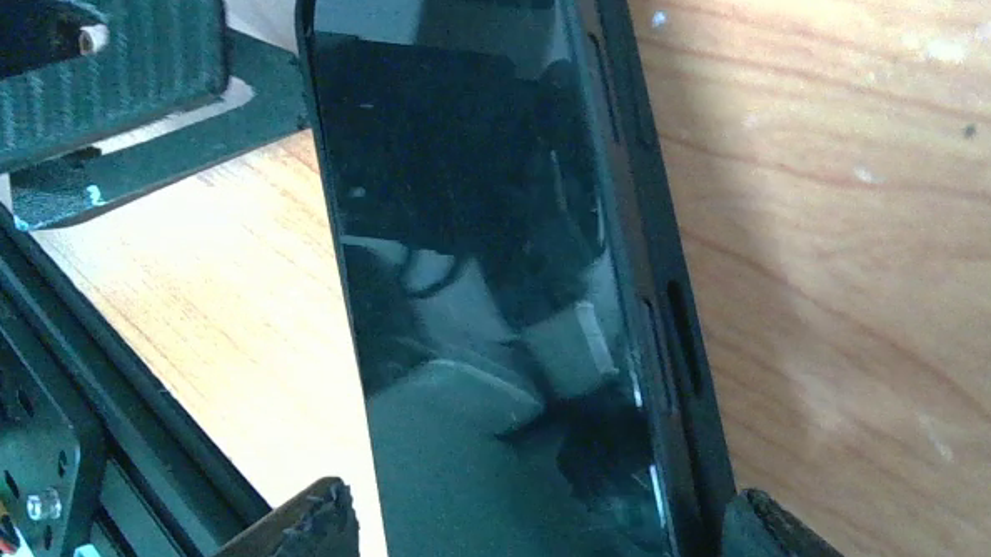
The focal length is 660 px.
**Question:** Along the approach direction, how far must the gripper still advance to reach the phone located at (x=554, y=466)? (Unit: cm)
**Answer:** 0.8 centimetres

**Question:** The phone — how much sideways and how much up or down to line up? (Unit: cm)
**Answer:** 0.2 centimetres to the right; 0.1 centimetres up

